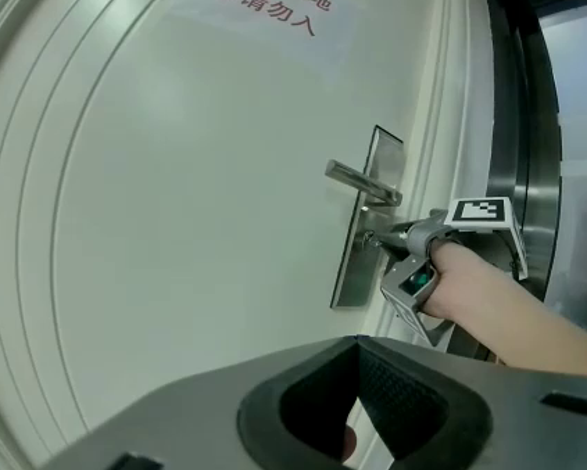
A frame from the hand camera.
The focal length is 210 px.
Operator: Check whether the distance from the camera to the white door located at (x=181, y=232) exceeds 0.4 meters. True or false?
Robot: false
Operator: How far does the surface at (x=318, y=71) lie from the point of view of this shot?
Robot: 0.298 meters
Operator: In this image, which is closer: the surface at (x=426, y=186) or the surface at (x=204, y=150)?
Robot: the surface at (x=204, y=150)
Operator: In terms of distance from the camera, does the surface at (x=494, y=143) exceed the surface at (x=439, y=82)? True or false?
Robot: true
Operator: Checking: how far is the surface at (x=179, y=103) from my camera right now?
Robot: 0.257 meters
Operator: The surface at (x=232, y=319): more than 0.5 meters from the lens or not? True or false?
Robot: false
